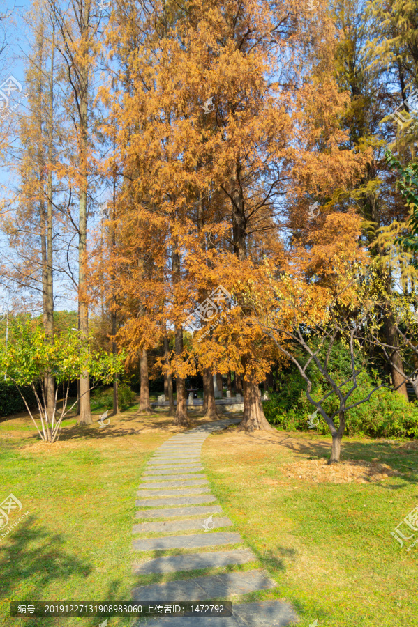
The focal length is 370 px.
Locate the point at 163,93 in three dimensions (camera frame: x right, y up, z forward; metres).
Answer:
(-1.31, 6.37, 10.71)

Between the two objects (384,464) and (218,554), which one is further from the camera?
(384,464)

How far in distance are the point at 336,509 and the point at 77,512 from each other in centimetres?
335

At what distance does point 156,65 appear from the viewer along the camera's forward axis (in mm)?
11297

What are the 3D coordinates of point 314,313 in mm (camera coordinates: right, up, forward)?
(2154, -7, 7594)

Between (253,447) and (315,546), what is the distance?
5198mm

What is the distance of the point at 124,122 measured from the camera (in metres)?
11.0

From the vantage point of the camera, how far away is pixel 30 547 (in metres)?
3.91

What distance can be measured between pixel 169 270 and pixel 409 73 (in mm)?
11340

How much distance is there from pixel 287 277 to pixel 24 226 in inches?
446

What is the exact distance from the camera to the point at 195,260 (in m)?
9.55

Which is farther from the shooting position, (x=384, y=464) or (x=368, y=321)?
(x=368, y=321)

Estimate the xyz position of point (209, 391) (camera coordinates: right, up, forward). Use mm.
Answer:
(28, -3174, 15016)

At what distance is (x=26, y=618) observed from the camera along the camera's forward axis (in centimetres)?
278

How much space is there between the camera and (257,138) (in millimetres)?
9242

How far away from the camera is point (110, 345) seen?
20.5 meters

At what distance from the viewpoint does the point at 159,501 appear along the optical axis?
5.28 m

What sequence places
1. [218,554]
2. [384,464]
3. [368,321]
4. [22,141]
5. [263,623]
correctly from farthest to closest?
1. [22,141]
2. [368,321]
3. [384,464]
4. [218,554]
5. [263,623]

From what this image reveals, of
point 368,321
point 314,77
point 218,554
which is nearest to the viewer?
point 218,554

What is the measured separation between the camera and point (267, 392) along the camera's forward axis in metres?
15.6

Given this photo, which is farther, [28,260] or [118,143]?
[28,260]

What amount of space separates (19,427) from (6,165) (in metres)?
9.06

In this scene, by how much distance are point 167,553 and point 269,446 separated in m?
5.71
